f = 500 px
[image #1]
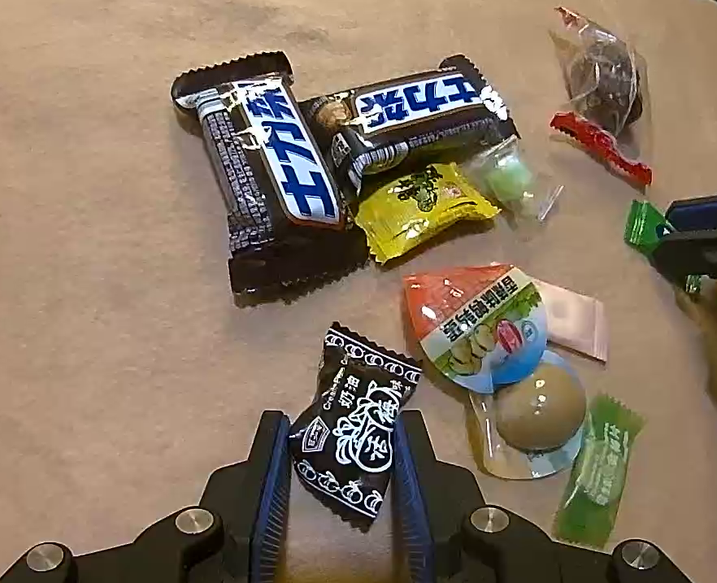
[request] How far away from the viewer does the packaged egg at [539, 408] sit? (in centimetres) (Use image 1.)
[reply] 12.9
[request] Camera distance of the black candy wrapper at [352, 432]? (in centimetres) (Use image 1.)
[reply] 12.0
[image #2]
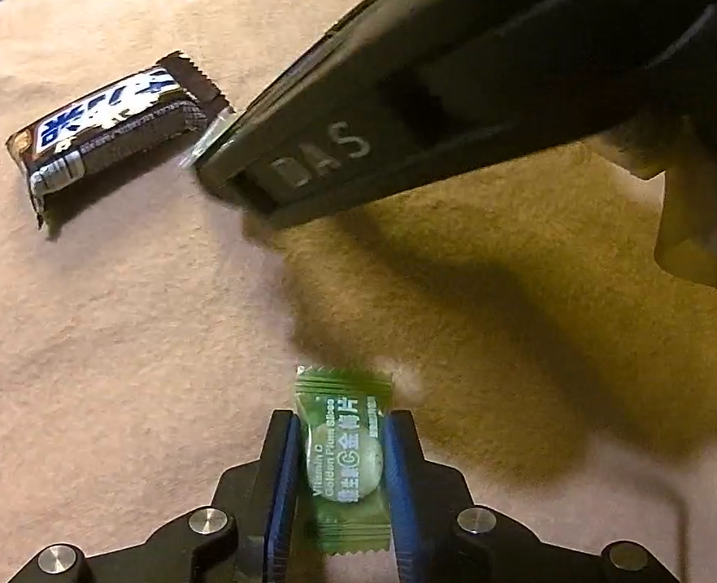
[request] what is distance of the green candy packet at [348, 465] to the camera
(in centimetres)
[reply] 10.9
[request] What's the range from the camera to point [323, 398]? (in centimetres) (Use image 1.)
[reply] 12.5
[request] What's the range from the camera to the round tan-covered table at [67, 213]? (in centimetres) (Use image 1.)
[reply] 13.3
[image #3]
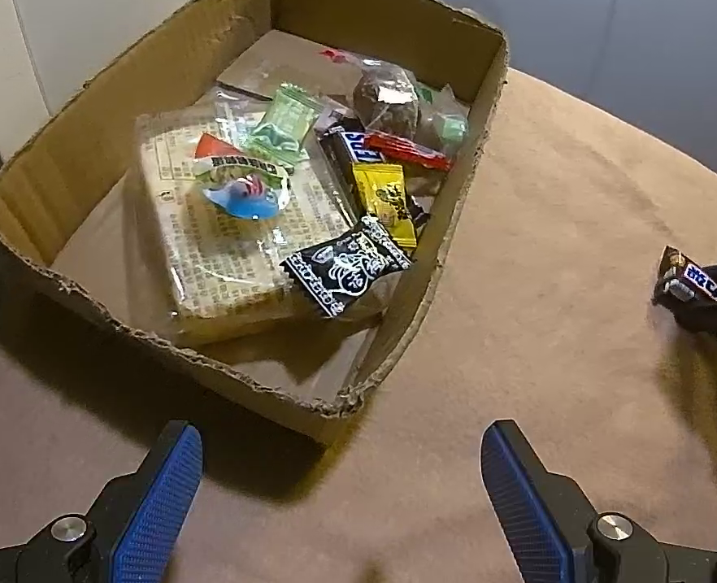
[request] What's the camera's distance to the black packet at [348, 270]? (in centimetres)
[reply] 19.1
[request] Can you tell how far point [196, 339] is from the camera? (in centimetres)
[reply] 19.6
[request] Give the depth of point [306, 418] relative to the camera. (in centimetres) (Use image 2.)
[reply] 11.5
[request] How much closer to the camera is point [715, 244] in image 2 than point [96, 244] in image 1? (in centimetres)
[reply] 5.7
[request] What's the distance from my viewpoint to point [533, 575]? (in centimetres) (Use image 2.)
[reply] 6.1
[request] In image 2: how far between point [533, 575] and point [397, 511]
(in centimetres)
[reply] 3.1
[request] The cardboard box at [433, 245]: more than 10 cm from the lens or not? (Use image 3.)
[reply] yes
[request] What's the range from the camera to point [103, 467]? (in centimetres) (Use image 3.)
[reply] 17.8
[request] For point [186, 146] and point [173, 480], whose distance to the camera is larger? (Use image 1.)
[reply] point [186, 146]
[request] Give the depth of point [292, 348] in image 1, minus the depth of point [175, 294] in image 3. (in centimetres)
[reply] -4.8
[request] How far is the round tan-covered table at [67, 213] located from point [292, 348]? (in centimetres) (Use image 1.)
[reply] 8.1
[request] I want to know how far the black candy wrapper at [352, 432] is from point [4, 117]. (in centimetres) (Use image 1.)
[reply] 16.0
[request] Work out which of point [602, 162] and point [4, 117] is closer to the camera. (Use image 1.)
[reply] point [4, 117]
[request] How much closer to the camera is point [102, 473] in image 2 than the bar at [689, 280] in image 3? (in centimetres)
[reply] 14.2
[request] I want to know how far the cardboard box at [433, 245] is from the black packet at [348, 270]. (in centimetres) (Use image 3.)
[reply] 3.6
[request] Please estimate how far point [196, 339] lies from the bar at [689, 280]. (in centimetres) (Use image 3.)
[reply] 27.5
